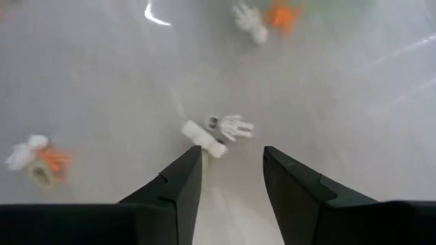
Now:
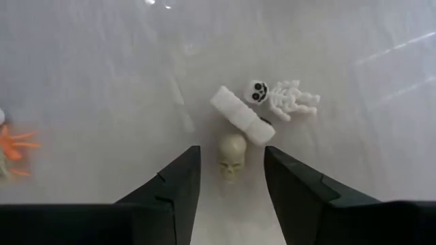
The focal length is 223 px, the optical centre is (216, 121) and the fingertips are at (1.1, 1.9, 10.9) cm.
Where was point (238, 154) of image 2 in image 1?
[204, 163]
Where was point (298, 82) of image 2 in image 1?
[238, 116]
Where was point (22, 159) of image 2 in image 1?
[61, 170]
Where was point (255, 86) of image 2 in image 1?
[209, 119]
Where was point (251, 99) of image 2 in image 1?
[208, 127]
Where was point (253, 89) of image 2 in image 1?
[209, 121]
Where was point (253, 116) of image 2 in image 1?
[210, 139]
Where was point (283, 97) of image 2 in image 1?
[228, 126]
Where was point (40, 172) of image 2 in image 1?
[75, 178]
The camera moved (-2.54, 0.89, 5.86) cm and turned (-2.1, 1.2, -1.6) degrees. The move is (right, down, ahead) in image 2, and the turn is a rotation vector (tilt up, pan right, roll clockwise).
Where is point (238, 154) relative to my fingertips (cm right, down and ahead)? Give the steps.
Match in image 1: (204, 163)
Lens distortion: small
Without the rotation = (204, 163) rotated by (2.1, -1.2, 1.6) degrees = (198, 154)
Shift in x = 198 - 238 = -40 px
Pixels from centre = 198 - 216 = -18 px
Depth = (focal length · move right - pixels from centre · move ahead) / shift = (223 · (-2.54) - (-18) · 5.86) / (-40) = (-566.42 - (-105.48)) / (-40) = -460.94 / (-40) = 11.5 cm
Right of the camera = (x - centre x) · depth / focal length = (238 - 216) · 11.5 / 223 = 1.1 cm
Down from the camera = (y - centre y) · depth / focal length = (154 - 121) · 11.5 / 223 = 1.7 cm
From the fingertips = (right, down, depth) - fingertips = (1.1, 1.7, 11.5) - (1.1, 1.9, 10.9) = (0.0, -0.2, 0.6) cm
Is that point where the fingertips would close? maybe
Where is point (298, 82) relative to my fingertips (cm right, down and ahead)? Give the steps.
Match in image 1: (238, 116)
Lens distortion: small
Without the rotation = (238, 116) rotated by (2.1, -1.2, 1.6) degrees = (234, 108)
Shift in x = 234 - 298 = -64 px
Pixels from centre = 234 - 216 = 18 px
Depth = (focal length · move right - pixels from centre · move ahead) / shift = (223 · (-2.54) - 18 · 5.86) / (-64) = (-566.42 - 105.48) / (-64) = -671.9 / (-64) = 10.5 cm
Right of the camera = (x - centre x) · depth / focal length = (298 - 216) · 10.5 / 223 = 3.9 cm
Down from the camera = (y - centre y) · depth / focal length = (82 - 121) · 10.5 / 223 = -1.8 cm
From the fingertips = (right, down, depth) - fingertips = (3.9, -1.8, 10.5) - (1.1, 1.9, 10.9) = (2.8, -3.7, -0.4) cm
Is that point where the fingertips would close? no
